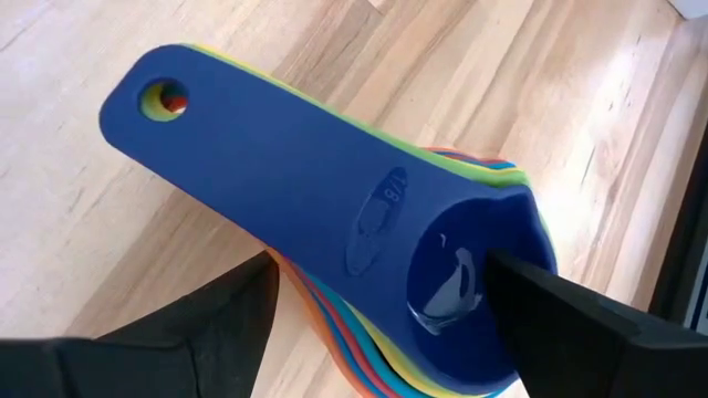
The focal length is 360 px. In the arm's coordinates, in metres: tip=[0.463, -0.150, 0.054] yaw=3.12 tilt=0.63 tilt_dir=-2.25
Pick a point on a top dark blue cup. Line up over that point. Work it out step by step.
Top dark blue cup: pixel (444, 275)
Going straight down, the gripper lands at: (385, 262)
Error right in the image ≈ 0.012 m
Error up in the image ≈ -0.004 m
Image right, in the arm's axes = (cos(yaw), sin(yaw)) = (cos(3.12), sin(3.12)) = (-1.000, 0.022)
Image up, in the arm's axes = (-sin(yaw), cos(yaw)) = (-0.022, -1.000)
Move = error right * image right + error up * image up = 0.012 * (-1.000, 0.022) + (-0.004) * (-0.022, -1.000) = (-0.012, 0.004) m
Target = tip + move = (0.463, -0.150) + (-0.012, 0.004) = (0.451, -0.146) m
Length of the move = sqrt((-0.012)^2 + 0.004^2) = 0.013 m
Lined up before moving (within 0.02 m)? 0.013 < 0.02, so yes
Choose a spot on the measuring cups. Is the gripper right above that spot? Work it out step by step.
Measuring cups: pixel (331, 210)
Going straight down, the gripper lands at: (385, 262)
Error right in the image ≈ -0.025 m
Error up in the image ≈ 0.012 m
Image right, in the arm's axes = (cos(yaw), sin(yaw)) = (cos(3.12), sin(3.12)) = (-1.000, 0.022)
Image up, in the arm's axes = (-sin(yaw), cos(yaw)) = (-0.022, -1.000)
Move = error right * image right + error up * image up = -0.025 * (-1.000, 0.022) + 0.012 * (-0.022, -1.000) = (0.025, -0.013) m
Target = tip + move = (0.463, -0.150) + (0.025, -0.013) = (0.488, -0.163) m
Length of the move = sqrt(0.025^2 + (-0.013)^2) = 0.028 m
Lined up (within 0.02 m)? 0.028 >= 0.02, so no
